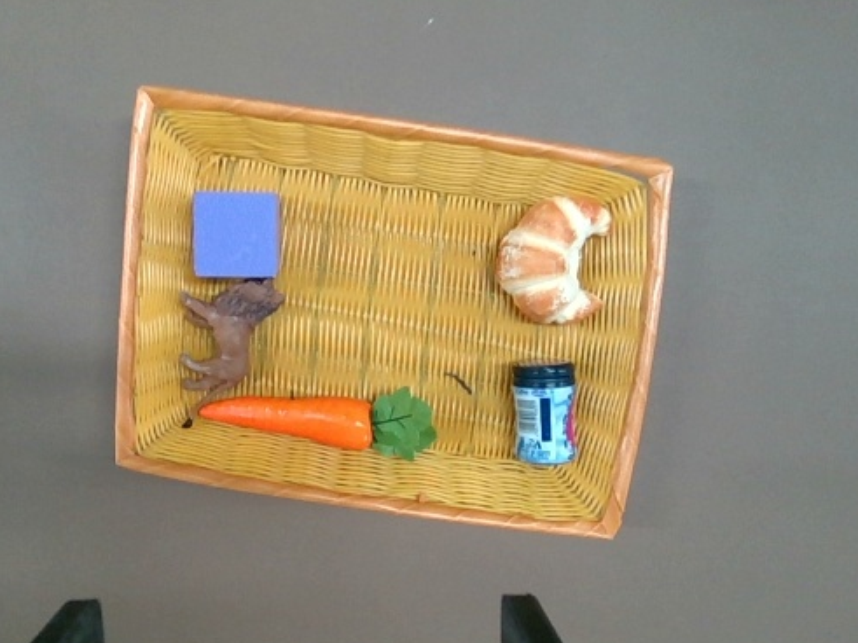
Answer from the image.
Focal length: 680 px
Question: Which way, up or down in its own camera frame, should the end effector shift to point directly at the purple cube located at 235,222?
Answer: up

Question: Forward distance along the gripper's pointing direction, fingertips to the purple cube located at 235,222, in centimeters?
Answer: 33.5

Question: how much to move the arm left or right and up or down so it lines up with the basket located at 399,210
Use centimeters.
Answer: 5.4 right, then 13.5 up

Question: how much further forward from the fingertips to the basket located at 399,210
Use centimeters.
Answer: 39.6

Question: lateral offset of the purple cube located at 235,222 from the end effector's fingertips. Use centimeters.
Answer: 6.8 left

